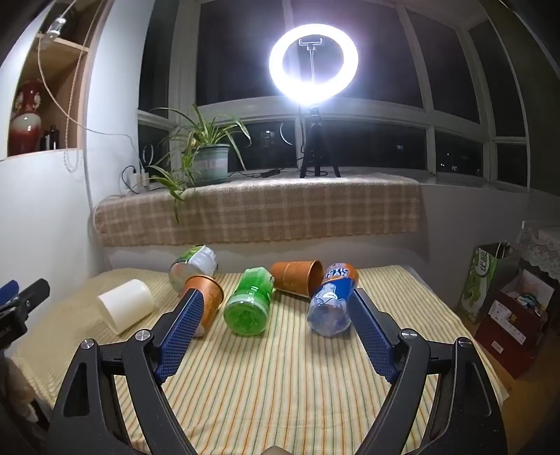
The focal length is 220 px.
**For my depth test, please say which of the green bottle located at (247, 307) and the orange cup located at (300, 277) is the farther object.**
The orange cup

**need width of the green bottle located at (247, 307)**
5.9 cm

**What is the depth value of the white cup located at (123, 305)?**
26.9 cm

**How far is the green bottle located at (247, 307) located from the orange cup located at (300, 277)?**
11.2 cm

